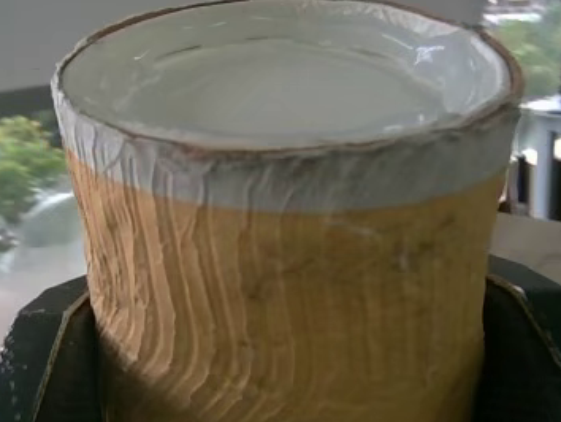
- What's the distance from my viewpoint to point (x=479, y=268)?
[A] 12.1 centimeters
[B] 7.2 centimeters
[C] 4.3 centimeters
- B
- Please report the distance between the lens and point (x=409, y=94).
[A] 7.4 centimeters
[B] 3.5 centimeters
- A
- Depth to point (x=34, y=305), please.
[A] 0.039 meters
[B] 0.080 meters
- B
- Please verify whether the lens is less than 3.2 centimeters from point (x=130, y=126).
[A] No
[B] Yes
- A
